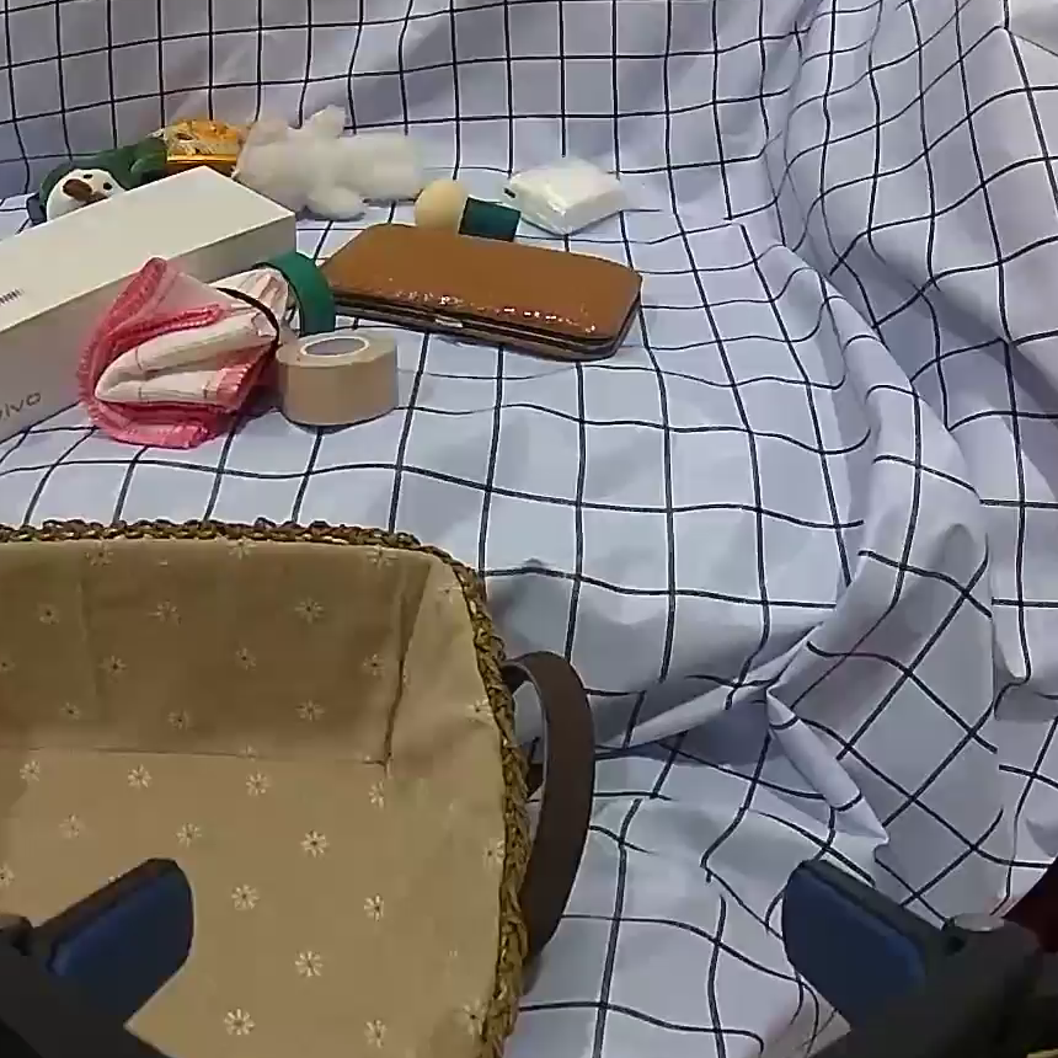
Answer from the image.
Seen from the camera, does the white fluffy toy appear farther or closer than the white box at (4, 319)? Farther
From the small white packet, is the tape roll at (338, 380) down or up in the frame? Down
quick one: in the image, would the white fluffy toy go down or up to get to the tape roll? Down
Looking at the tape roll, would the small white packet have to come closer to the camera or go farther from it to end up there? Closer
